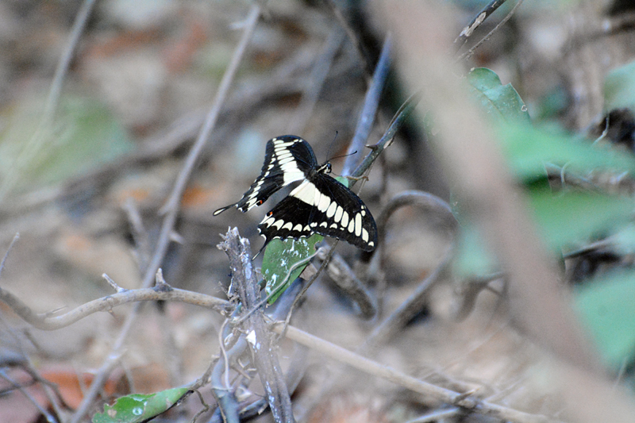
Give me the longest visible dimension of the green leaf at (287, 260). Round it. Best guess, 7 cm.
Tell me which of the green leaf at (287, 260) and the thin stick at (176, 199) is more distant from the lens. It's the thin stick.
